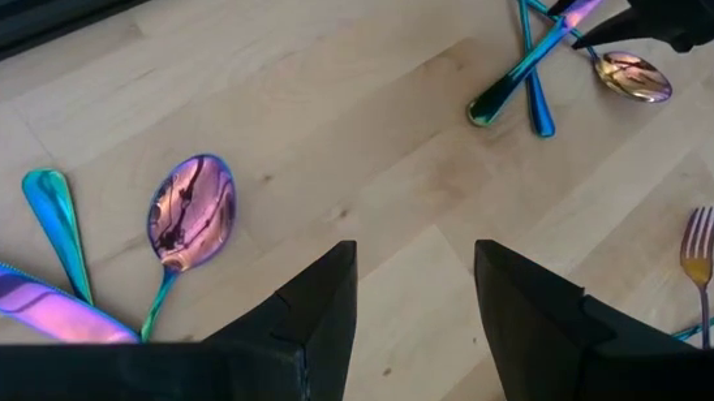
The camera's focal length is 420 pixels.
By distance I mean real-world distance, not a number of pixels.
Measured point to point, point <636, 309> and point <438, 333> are 17.2 centimeters apart.
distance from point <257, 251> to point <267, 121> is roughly 7.8 centimeters
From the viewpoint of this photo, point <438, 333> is 27.0 centimeters away.
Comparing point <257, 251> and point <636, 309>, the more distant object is point <636, 309>.
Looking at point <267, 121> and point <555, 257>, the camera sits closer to point <267, 121>.
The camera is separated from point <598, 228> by 31.6 centimeters.
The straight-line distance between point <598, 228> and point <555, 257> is 4.8 centimeters.
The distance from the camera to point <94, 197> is 22.7 centimeters.
